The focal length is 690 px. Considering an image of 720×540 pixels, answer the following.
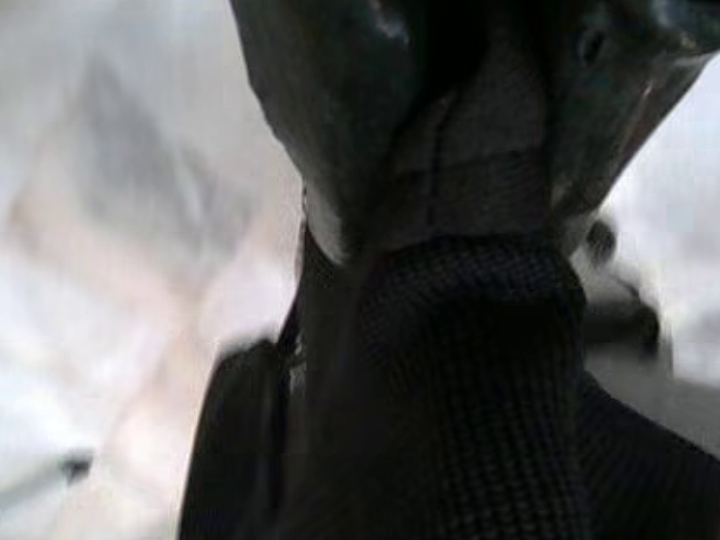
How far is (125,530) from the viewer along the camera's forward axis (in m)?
0.992

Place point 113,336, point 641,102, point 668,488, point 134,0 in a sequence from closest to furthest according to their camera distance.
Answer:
point 641,102
point 668,488
point 134,0
point 113,336

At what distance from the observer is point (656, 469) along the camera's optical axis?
0.081 metres

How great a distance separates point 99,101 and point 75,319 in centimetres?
27.5

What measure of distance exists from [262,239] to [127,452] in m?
0.369

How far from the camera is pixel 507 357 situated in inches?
2.34

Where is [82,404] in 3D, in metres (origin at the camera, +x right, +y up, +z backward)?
(-0.373, -0.182, -0.925)

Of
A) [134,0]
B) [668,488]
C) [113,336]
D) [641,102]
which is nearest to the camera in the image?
[641,102]

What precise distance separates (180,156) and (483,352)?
2.627 ft

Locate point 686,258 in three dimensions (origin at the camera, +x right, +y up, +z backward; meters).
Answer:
(0.406, 0.014, -0.841)

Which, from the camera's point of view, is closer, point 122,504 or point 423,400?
point 423,400

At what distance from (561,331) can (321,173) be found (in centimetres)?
2.7

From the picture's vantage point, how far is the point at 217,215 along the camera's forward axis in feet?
2.752

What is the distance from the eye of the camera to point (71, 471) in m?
0.939

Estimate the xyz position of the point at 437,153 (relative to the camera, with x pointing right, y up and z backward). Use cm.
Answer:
(0.7, 1.0, -6.1)

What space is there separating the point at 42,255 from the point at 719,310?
85.7 cm

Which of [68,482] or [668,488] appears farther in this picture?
[68,482]

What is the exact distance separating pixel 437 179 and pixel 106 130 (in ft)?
2.690

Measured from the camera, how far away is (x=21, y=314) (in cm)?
88.6

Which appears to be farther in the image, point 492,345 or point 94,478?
point 94,478

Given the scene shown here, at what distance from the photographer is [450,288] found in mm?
61

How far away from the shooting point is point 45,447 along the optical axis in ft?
3.102

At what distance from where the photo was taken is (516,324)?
0.200 ft
